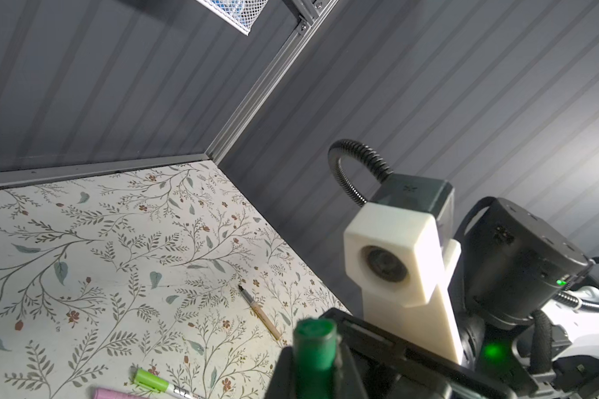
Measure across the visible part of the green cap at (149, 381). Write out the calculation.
Actual size ~ 4.0 cm
Endpoints: (135, 374), (166, 389)
Apparent size = sqrt((166 - 135)**2 + (389 - 374)**2) = 34 px
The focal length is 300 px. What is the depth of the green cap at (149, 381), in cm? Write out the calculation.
Depth = focal length * actual size / apparent size = 300 * 4.0 / 34 = 35.3 cm
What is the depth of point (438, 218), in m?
0.11
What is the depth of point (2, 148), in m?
0.41
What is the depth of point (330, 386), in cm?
8.0
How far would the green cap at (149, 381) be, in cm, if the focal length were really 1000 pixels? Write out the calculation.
Depth = focal length * actual size / apparent size = 1000 * 4.0 / 34 = 117.6 cm
